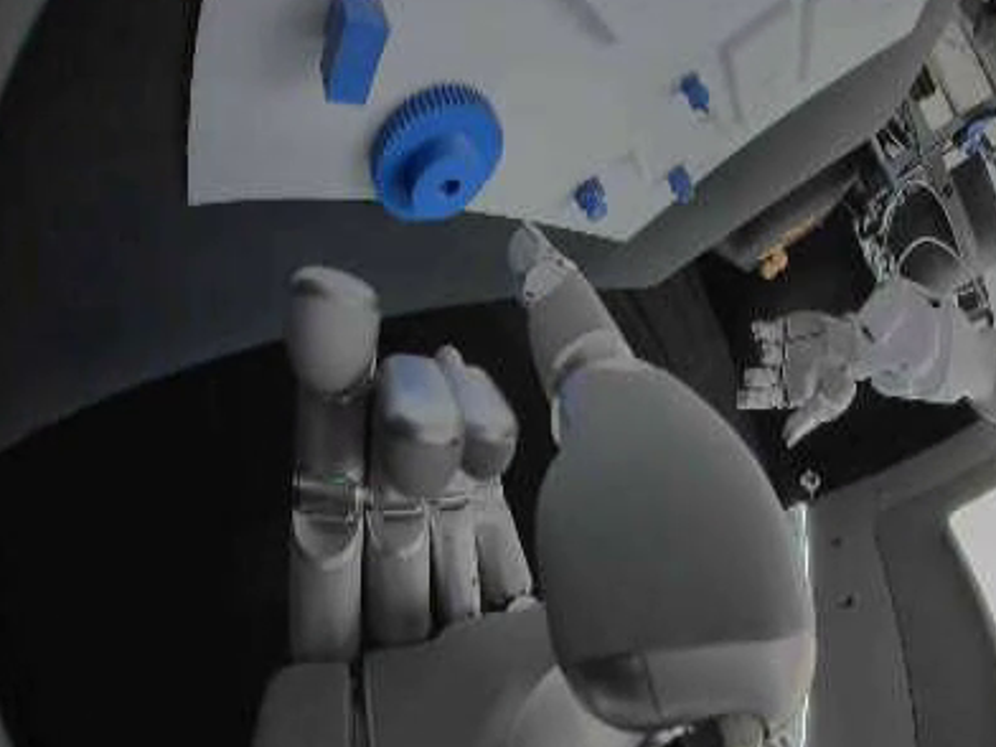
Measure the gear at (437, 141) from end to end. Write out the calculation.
True span ≈ 4.7 cm
Opposite edges: (437, 87), (437, 219)
Span in pixels = 219 − 87 = 132 px
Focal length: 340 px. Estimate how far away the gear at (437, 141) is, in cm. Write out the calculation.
Distance = focal length × true span ÷ span in pixels = 340 × 4.7 ÷ 132 = 12.1 cm
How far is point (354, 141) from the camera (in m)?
0.11
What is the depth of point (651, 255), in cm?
51.8
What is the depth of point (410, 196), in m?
0.13
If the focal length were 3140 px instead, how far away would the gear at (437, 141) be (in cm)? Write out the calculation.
Distance = focal length × true span ÷ span in pixels = 3140 × 4.7 ÷ 132 = 111.8 cm
